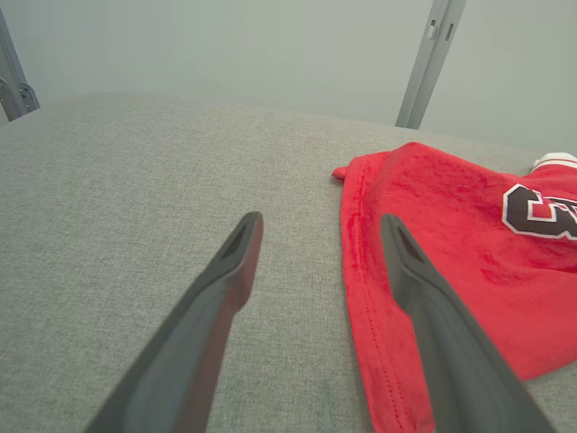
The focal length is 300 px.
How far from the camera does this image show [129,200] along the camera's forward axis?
0.25 metres

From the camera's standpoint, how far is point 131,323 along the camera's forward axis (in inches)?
6.95

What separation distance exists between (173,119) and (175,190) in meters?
0.16

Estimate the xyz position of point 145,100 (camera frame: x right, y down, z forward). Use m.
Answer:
(-0.203, -0.165, 0.423)

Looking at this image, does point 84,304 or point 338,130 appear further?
point 338,130

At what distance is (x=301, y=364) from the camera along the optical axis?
16.7 centimetres

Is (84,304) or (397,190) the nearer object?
(84,304)

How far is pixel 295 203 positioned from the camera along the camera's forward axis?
10.16 inches

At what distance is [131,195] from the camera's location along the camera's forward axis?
0.25 meters

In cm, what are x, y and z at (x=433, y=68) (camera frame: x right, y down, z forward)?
(35.1, -35.8, 66.9)

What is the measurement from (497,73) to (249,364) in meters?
0.84

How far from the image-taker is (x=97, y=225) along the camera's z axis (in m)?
0.23

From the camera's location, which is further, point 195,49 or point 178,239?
point 195,49

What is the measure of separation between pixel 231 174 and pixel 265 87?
0.53 metres

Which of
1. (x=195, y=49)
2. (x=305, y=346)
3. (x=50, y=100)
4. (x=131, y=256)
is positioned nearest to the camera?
(x=305, y=346)

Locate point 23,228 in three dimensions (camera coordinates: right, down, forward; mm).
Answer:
(-192, 8, 220)

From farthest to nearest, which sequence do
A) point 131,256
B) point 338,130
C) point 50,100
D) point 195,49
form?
point 50,100 > point 195,49 > point 338,130 > point 131,256

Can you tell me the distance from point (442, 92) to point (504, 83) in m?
0.15

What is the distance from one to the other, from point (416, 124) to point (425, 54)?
0.17 metres

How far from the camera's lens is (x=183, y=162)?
293 millimetres

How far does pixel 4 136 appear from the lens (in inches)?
12.79

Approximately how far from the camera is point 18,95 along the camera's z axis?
766 mm

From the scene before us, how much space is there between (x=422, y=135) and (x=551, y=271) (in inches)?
11.25
